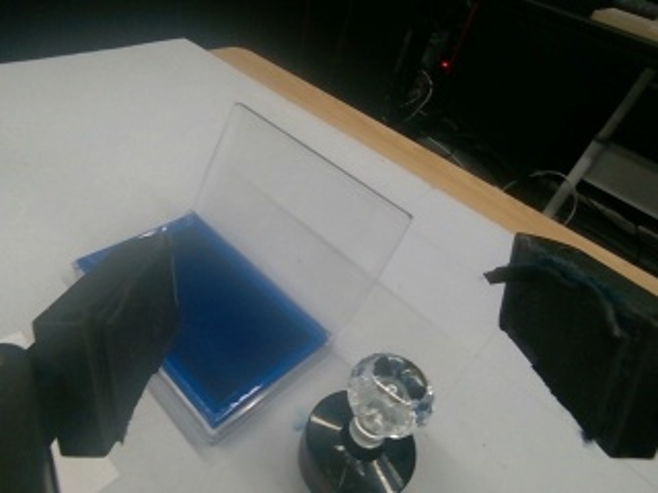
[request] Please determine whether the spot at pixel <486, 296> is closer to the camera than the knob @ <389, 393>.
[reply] no
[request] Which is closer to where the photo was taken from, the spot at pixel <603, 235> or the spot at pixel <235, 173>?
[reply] the spot at pixel <235, 173>
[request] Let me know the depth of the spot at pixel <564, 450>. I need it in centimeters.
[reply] 25.5 centimeters
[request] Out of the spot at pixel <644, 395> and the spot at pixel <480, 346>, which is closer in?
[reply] the spot at pixel <644, 395>
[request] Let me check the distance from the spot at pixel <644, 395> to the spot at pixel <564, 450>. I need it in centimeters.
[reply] 22.2 centimeters
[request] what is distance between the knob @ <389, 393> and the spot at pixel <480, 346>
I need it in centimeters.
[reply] 14.9 centimeters
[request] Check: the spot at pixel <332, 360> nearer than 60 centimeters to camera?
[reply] yes
